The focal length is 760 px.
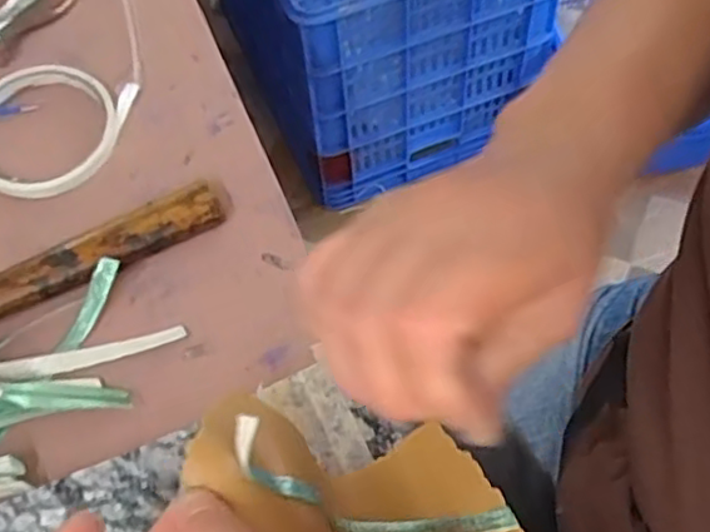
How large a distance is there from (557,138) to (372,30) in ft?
2.745

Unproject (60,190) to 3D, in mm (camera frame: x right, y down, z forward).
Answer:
(-169, -40, 446)

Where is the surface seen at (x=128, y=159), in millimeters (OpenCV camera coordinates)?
(-133, -59, 458)

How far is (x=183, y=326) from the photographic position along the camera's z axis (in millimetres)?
392

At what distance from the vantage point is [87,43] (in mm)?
522

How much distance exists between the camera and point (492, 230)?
223 mm

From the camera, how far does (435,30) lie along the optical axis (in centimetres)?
112.5

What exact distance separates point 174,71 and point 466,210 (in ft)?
1.046

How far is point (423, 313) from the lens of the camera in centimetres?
20.4

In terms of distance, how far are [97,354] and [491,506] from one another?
21.0 centimetres

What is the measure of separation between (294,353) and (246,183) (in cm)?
11.6

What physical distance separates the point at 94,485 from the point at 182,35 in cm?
30.3

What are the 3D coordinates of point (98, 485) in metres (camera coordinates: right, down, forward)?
(-0.117, 0.100, 0.330)

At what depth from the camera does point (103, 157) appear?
1.489ft

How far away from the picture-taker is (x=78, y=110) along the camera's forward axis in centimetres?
48.3

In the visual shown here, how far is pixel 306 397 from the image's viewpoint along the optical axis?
35.1cm

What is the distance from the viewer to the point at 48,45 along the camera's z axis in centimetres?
51.1
